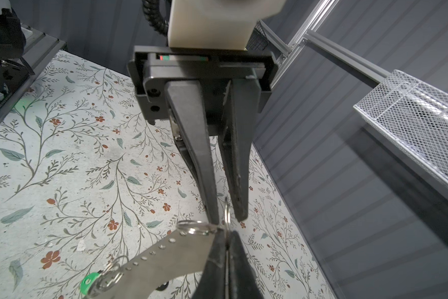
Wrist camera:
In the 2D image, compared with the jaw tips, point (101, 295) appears lower.
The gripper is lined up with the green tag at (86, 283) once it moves 18 cm left and 16 cm down.
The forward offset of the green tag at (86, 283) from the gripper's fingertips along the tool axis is 6 cm.
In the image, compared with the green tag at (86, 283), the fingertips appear higher.
